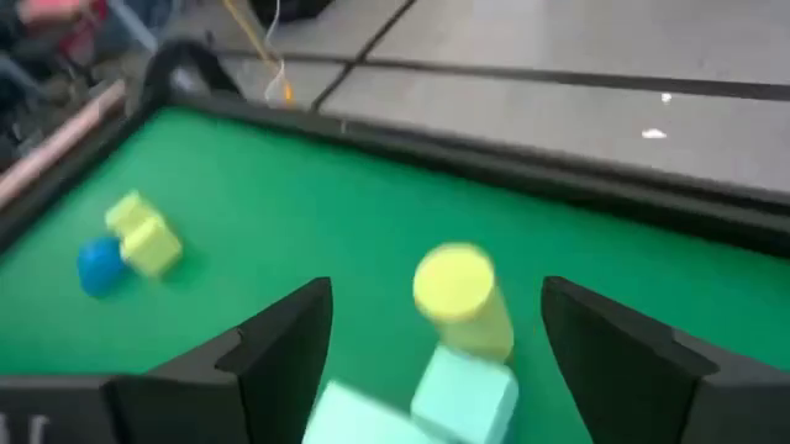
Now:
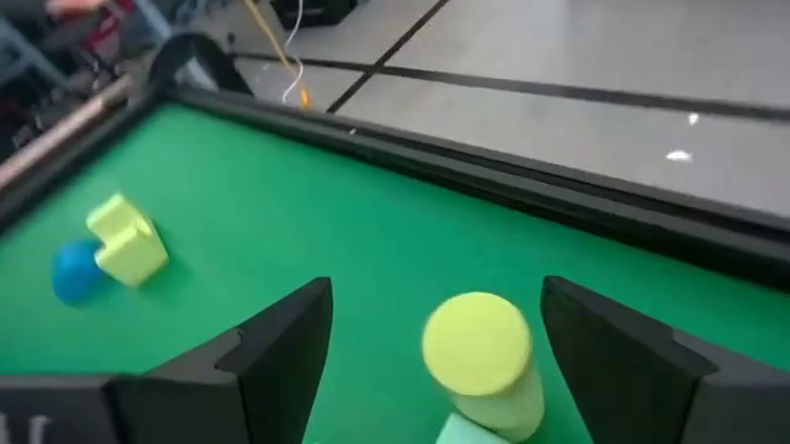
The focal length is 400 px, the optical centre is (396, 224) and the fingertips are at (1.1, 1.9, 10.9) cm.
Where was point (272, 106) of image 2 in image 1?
[269, 104]
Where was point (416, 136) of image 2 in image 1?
[407, 127]
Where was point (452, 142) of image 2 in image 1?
[443, 132]
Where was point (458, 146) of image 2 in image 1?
[450, 136]
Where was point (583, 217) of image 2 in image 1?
[570, 194]
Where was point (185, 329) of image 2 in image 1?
[207, 312]
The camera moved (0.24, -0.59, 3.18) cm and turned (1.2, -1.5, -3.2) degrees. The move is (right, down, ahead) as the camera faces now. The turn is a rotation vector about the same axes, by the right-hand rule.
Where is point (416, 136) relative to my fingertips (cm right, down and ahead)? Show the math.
Match in image 1: (407, 127)
Lens distortion: small
With the camera's turn undone = (407, 127) rotated by (-1.2, 1.5, 3.2) degrees = (423, 137)
Shift in x = 423 - 416 = 7 px, too small to triangulate
Estimated depth: about 24.4 cm
Right of the camera = (x - centre x) * depth / focal length = (416 - 396) * 24.4 / 400 = 1.2 cm
Down from the camera = (y - centre y) * depth / focal length = (136 - 224) * 24.4 / 400 = -5.4 cm
From the fingertips = (right, down, depth) - fingertips = (1.2, -5.4, 24.4) - (1.1, 1.9, 10.9) = (0.1, -7.3, 13.5) cm
Between the fingers? no
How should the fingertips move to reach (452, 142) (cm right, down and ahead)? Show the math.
Match in image 1: (443, 132)
Lens distortion: small
With the camera's turn undone = (443, 132) rotated by (-1.2, 1.5, 3.2) degrees = (458, 144)
Shift in x = 458 - 452 = 6 px, too small to triangulate
Estimated depth: about 23.0 cm
Right of the camera = (x - centre x) * depth / focal length = (452 - 396) * 23.0 / 400 = 3.2 cm
Down from the camera = (y - centre y) * depth / focal length = (142 - 224) * 23.0 / 400 = -4.7 cm
From the fingertips = (right, down, depth) - fingertips = (3.2, -4.7, 23.0) - (1.1, 1.9, 10.9) = (2.1, -6.6, 12.1) cm
Between the fingers? no
